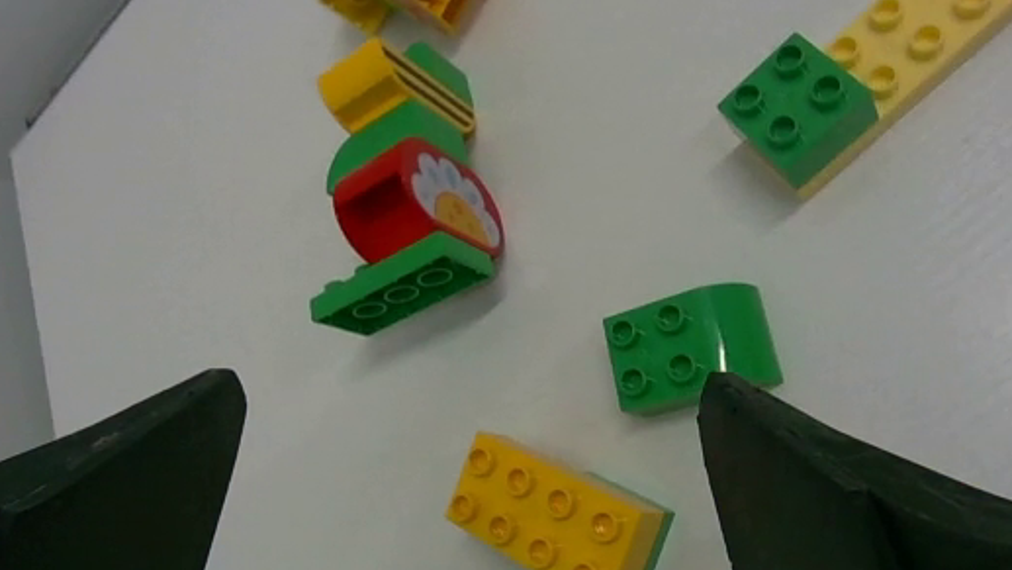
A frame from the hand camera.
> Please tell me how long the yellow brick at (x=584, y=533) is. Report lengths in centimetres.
7 cm
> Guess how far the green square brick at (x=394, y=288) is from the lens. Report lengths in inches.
11 in
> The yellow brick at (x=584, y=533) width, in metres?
0.03 m
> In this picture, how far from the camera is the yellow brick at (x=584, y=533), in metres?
0.23 m
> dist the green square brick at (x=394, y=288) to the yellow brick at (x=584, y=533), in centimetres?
11 cm
